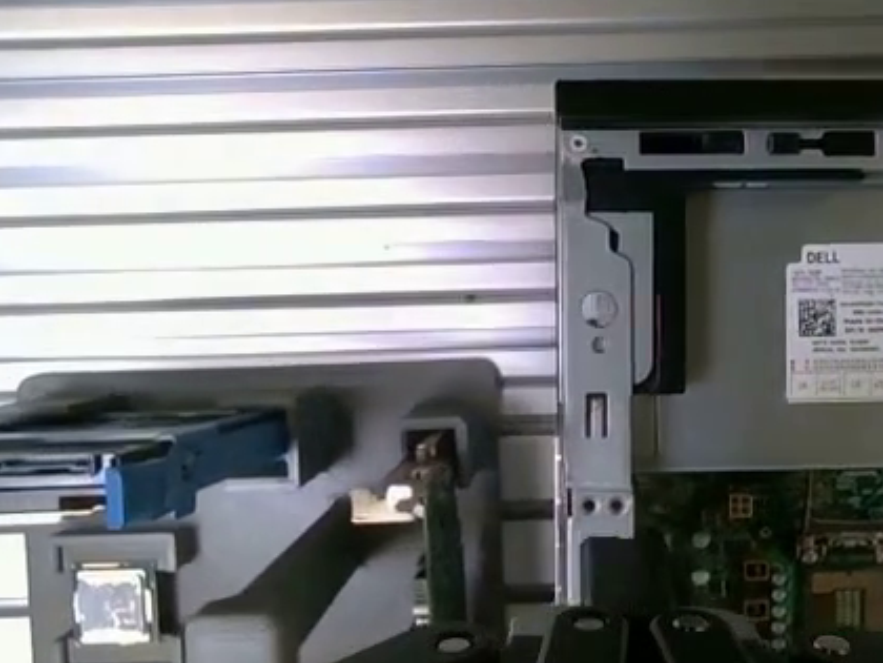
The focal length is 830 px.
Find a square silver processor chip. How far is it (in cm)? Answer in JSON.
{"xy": [114, 592], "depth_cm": 36.4}
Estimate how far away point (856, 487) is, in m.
0.369
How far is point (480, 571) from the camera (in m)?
0.380
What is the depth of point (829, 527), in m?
0.369
